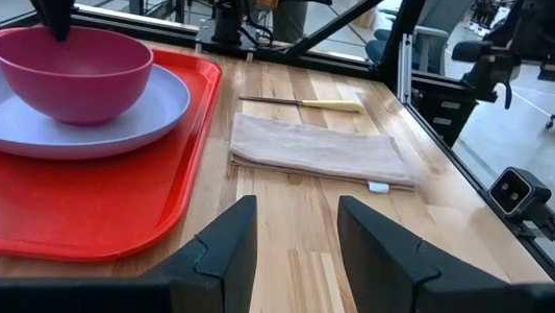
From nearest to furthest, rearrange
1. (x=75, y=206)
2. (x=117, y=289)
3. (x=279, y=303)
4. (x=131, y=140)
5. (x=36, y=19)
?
(x=117, y=289) < (x=279, y=303) < (x=75, y=206) < (x=131, y=140) < (x=36, y=19)

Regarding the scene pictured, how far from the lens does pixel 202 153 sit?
0.370m

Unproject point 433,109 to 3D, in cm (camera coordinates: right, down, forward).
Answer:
(36.4, -11.1, 78.9)

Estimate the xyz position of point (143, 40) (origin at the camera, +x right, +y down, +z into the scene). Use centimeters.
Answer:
(-27.9, -24.2, 69.3)

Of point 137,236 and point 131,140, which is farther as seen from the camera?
point 131,140

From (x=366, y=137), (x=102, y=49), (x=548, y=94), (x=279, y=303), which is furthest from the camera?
(x=548, y=94)

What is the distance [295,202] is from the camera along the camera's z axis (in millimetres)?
353

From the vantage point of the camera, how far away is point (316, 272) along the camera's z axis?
28.3cm

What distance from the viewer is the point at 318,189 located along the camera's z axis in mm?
381

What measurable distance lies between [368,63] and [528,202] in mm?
500

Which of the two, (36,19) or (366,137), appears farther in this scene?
(36,19)

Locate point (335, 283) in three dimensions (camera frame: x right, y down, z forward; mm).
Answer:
(48, 105, 279)

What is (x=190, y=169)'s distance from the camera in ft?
1.081

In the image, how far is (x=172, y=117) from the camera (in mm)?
407

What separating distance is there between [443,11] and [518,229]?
250.0 centimetres

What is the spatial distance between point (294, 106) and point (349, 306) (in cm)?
35.7

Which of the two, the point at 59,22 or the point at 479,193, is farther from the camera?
the point at 479,193

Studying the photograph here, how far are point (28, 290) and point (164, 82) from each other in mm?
463

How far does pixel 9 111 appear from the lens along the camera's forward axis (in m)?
0.369

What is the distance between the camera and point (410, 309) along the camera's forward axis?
0.063 m

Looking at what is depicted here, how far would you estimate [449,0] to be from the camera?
241.4 centimetres

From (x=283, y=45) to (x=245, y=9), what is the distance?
124 mm

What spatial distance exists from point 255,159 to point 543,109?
4.746 m
